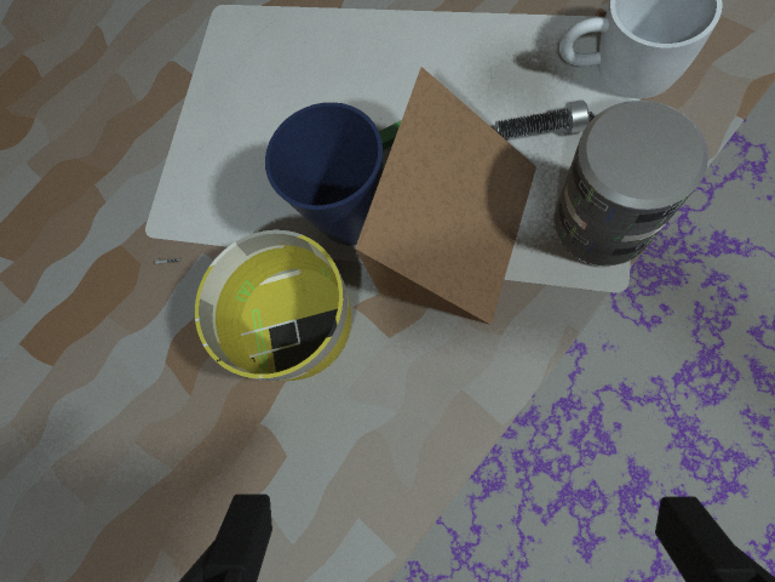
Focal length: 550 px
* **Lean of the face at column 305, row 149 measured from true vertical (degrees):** 8
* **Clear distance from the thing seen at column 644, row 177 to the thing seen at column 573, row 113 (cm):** 4
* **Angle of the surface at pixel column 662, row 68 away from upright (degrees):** 3
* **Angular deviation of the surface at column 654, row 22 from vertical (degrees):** 9
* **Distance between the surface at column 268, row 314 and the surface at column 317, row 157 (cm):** 13
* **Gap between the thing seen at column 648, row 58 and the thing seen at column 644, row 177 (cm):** 7
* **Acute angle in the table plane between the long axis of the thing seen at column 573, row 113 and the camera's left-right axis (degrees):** 6
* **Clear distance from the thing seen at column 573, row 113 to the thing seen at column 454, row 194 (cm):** 1
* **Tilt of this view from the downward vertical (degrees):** 19
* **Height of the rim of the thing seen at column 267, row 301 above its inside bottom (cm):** 6
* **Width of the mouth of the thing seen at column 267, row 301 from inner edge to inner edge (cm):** 10
